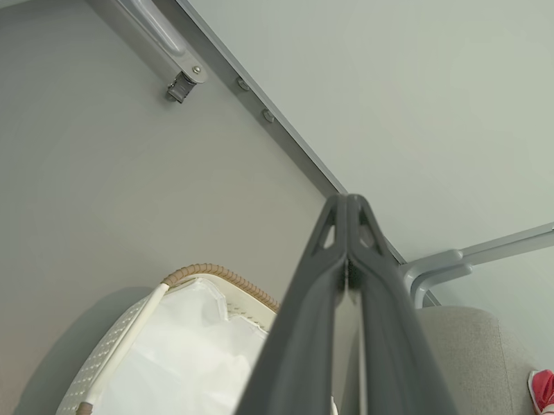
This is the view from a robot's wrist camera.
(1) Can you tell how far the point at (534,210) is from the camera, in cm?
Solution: Maybe 68.9 cm.
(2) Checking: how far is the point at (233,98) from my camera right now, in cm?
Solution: The depth is 77.3 cm.
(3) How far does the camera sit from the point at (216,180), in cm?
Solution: 66.7 cm.
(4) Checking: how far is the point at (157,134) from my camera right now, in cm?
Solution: That's 60.9 cm.
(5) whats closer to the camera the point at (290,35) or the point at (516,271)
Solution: The point at (290,35) is in front.
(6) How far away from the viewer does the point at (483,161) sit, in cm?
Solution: Its depth is about 65.3 cm.
